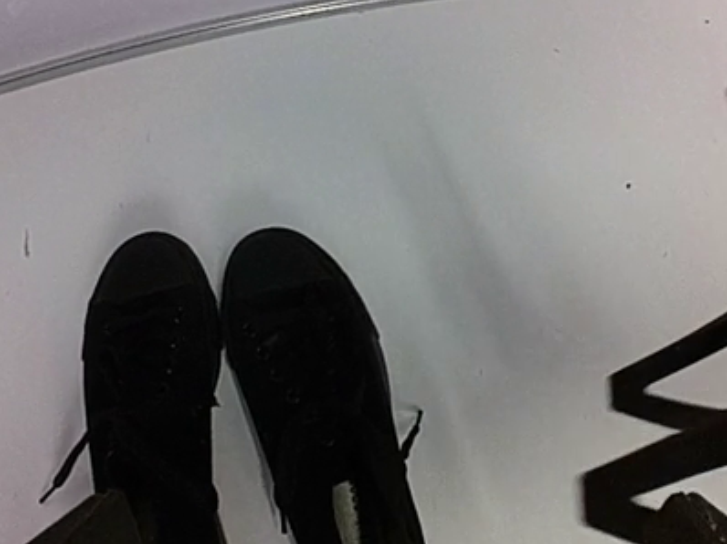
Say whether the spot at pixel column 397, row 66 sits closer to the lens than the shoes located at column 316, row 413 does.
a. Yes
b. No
b
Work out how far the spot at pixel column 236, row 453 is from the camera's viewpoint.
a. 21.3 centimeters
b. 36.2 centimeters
b
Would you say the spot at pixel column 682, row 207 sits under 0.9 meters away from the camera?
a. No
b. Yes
b
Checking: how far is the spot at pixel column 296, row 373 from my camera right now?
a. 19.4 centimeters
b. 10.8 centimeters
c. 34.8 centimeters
c
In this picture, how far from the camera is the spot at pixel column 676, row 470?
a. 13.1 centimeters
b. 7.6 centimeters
a
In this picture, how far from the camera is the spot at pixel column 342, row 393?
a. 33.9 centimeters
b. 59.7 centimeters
a
